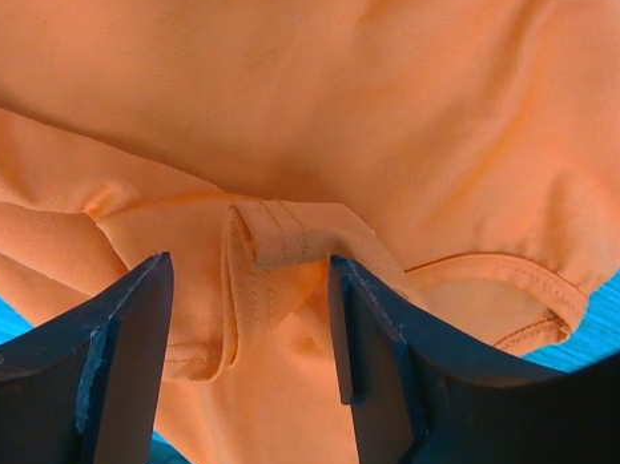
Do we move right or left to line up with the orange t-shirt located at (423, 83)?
Right
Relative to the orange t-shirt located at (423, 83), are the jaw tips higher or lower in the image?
Lower
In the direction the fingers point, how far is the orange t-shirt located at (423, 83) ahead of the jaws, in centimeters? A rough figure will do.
About 8 cm
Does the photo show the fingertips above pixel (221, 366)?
Yes
